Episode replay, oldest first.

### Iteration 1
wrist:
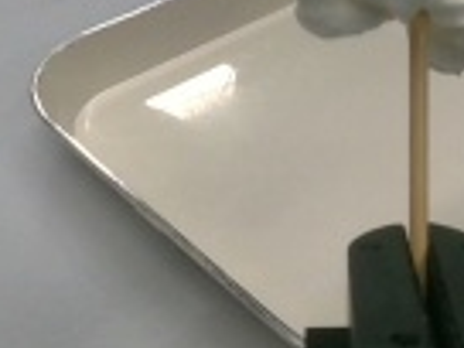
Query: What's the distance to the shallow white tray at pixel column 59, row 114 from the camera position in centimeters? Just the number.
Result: 22.6

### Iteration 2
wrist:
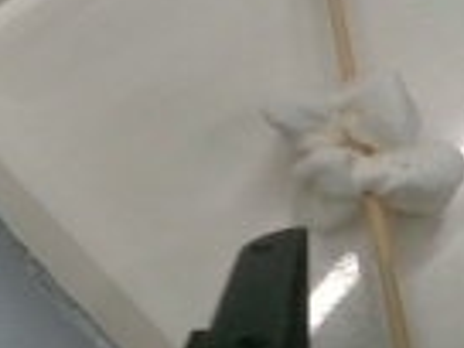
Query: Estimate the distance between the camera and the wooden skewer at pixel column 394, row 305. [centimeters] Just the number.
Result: 12.6
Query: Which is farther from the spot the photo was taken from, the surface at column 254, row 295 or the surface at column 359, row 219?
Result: surface at column 359, row 219
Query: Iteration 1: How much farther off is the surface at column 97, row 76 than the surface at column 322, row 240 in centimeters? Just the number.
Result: 4.4
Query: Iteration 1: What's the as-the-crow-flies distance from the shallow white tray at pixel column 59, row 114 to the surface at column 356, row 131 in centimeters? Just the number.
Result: 8.7
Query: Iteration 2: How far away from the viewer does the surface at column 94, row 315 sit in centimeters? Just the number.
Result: 12.4
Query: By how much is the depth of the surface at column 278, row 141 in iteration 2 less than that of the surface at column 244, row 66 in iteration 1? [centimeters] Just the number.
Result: 10.7
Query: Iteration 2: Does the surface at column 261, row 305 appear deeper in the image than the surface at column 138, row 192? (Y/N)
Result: N.
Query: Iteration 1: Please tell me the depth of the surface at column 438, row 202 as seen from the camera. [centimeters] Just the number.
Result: 20.4
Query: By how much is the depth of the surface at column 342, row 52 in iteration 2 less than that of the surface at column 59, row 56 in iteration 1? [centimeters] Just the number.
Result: 7.6
